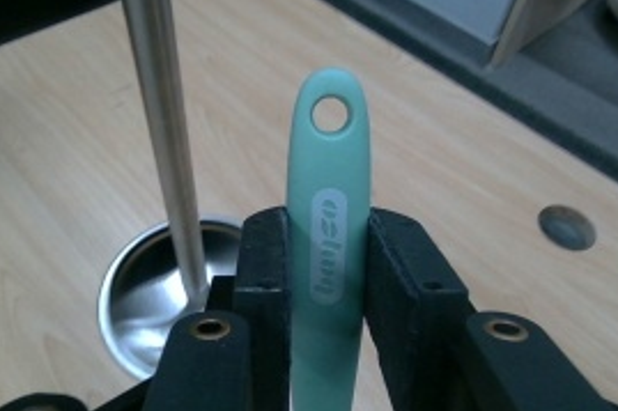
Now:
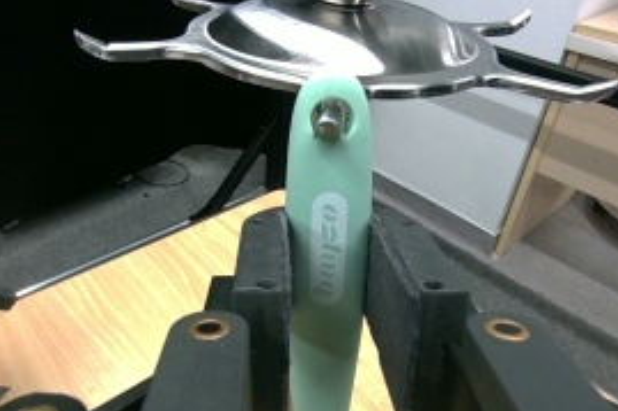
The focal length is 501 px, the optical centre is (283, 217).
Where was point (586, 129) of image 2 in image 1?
out of view
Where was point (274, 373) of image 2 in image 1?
on the gripper
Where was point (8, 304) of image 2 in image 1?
out of view
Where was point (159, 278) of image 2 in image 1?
[96, 46]
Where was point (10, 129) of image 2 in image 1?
out of view
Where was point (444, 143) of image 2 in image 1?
out of view
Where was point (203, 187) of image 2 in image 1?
out of view
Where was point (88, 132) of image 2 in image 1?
out of view
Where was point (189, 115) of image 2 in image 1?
out of view
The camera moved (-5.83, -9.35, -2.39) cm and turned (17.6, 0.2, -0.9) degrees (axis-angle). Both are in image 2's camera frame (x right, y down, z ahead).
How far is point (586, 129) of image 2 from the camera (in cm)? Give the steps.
Same point in image 1: out of view, so can't triangulate
Depth by eye ~ 132.7 cm
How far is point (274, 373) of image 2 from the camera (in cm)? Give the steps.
Same point in image 1: it moves with the camera, so can't triangulate
Depth by eye ~ 7.9 cm
